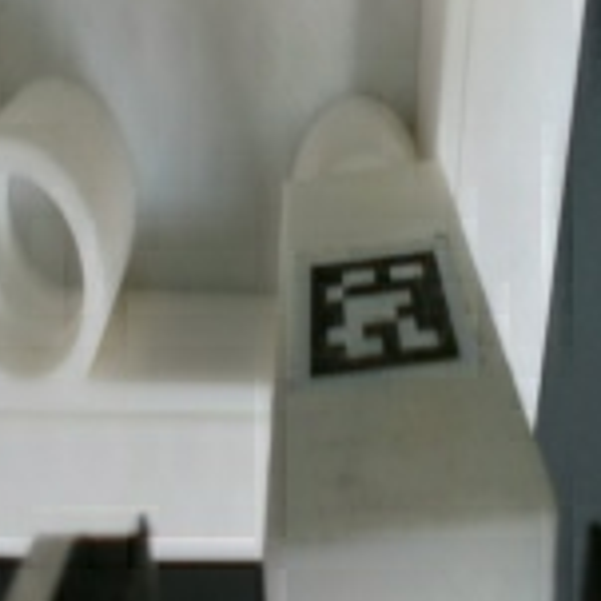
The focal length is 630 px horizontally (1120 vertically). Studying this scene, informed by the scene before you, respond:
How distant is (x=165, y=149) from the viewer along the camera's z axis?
14.8 centimetres

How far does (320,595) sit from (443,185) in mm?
60

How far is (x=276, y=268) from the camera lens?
0.154 m

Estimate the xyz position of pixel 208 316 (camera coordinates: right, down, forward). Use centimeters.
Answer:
(-2.2, 0.2, 15.0)

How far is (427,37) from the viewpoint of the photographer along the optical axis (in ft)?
0.428

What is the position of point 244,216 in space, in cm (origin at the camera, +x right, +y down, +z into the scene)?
(-1.3, -1.1, 15.2)

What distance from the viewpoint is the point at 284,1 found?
0.458 feet

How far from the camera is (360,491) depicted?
0.070m

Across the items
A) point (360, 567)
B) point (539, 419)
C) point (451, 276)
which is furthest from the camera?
point (539, 419)

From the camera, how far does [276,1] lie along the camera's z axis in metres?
0.139

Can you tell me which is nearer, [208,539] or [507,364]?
[507,364]

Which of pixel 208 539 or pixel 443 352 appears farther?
pixel 208 539

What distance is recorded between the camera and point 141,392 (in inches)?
5.37

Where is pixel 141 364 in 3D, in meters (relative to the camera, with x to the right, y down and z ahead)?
(-0.035, 0.008, 0.140)

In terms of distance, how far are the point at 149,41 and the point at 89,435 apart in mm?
50

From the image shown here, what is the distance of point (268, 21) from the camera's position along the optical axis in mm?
141

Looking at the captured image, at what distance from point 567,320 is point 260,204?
0.081 metres

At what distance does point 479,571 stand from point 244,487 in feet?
0.257

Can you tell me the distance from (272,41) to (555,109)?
2.42 inches

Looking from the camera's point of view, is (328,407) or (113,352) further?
(113,352)

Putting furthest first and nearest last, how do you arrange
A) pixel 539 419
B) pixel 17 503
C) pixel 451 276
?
pixel 539 419 > pixel 17 503 > pixel 451 276

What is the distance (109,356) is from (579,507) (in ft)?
0.419

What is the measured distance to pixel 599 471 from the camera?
6.81 inches
